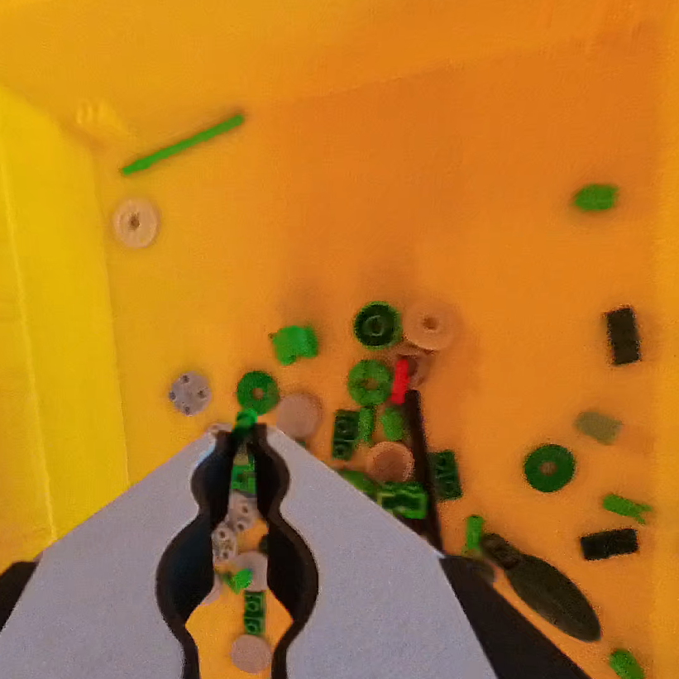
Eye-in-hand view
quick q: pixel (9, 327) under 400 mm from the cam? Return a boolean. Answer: true
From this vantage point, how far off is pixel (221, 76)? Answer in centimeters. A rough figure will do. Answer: 22
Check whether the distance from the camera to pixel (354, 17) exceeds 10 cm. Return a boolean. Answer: true
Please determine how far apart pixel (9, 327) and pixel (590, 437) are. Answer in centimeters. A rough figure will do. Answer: 18
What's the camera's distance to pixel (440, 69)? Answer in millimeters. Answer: 235
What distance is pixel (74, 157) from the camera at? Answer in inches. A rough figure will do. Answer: 10
